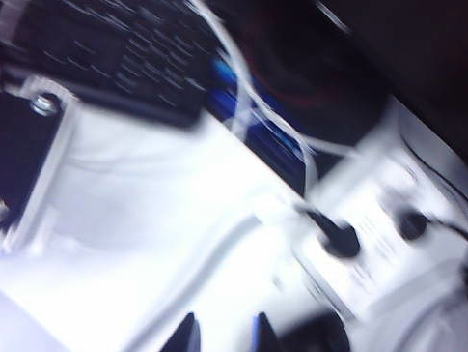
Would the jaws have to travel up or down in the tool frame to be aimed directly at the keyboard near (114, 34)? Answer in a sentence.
It's down.

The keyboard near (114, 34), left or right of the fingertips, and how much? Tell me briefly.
About 136 mm left, I think.

